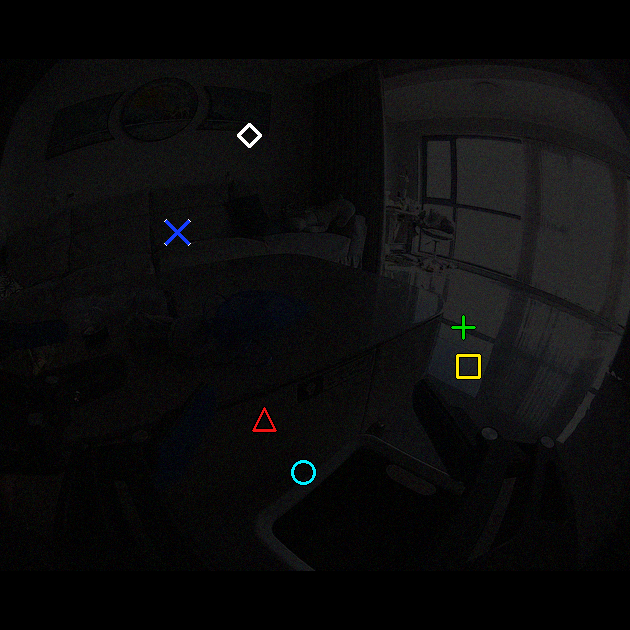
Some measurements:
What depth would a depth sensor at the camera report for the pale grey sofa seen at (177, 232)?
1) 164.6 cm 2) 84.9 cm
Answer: 1
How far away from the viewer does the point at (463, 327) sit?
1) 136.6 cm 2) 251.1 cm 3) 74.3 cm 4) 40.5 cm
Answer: 1
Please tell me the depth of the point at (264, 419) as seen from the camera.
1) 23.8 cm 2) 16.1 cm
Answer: 1
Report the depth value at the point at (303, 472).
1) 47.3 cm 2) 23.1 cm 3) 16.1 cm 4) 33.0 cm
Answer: 4
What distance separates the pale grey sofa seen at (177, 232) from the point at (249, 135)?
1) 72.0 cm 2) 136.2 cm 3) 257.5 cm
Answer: 2
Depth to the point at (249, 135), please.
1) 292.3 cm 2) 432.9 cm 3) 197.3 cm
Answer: 3
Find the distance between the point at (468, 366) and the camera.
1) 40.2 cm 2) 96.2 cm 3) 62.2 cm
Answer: 2
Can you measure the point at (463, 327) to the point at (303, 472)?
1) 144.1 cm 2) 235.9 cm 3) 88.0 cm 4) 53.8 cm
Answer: 1
